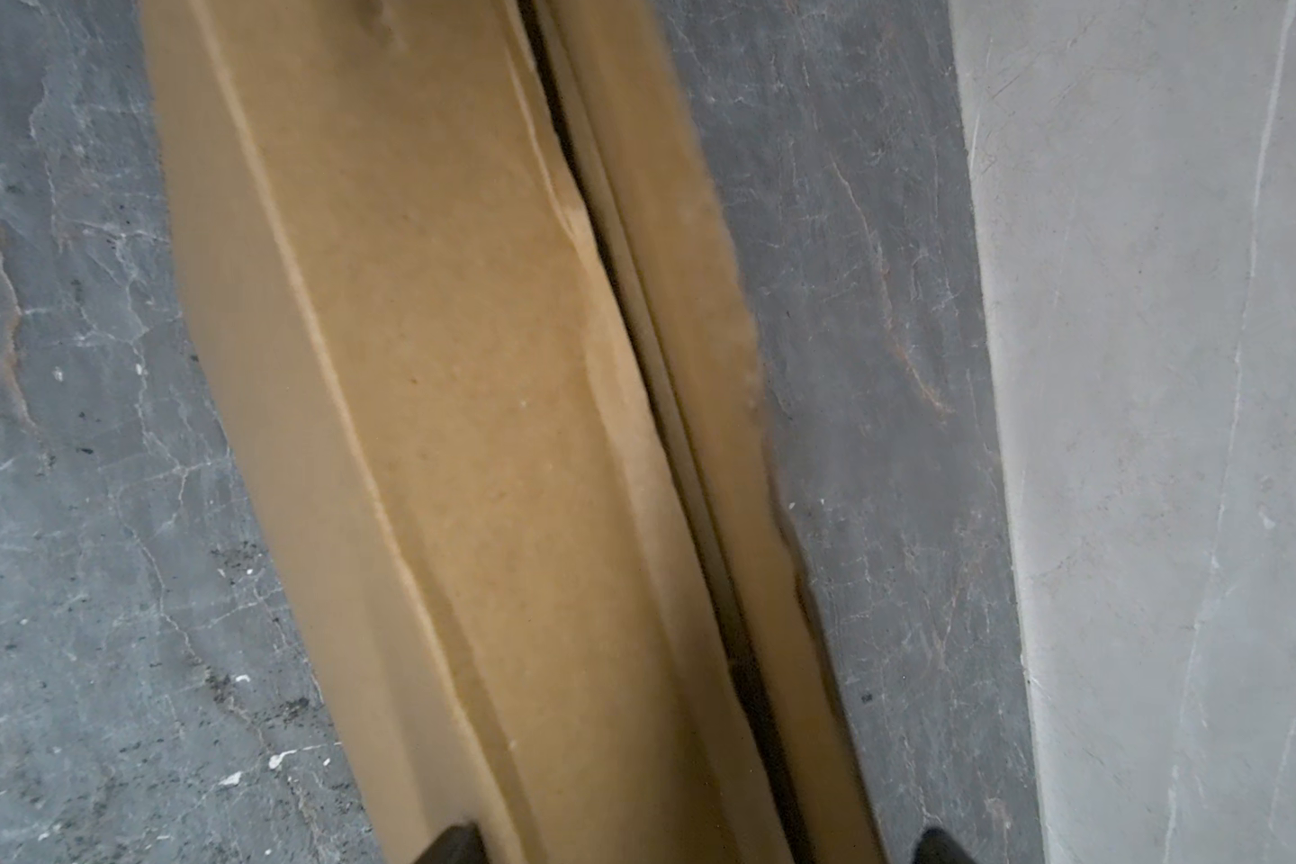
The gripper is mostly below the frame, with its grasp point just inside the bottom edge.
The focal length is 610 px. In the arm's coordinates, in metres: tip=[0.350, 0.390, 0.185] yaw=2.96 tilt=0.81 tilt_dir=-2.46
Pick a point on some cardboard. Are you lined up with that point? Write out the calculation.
Cardboard: pixel (407, 328)
Spot straight below the gripper: (689, 854)
Error right in the image ≈ -0.043 m
Error up in the image ≈ 0.071 m
Image right, in the arm's axes = (cos(yaw), sin(yaw)) = (cos(2.96), sin(2.96)) = (-0.984, 0.181)
Image up, in the arm's axes = (-sin(yaw), cos(yaw)) = (-0.181, -0.984)
Move = error right × image right + error up × image up = -0.043 × (-0.984, 0.181) + 0.071 × (-0.181, -0.984) = (0.029, -0.078) m
Goal = tip + move = (0.350, 0.390) + (0.029, -0.078) = (0.379, 0.312) m
Length of the move = √(0.029² + (-0.078)²) = 0.083 m
Lined up (within 0.02 m)? 0.083 ≥ 0.02, so no
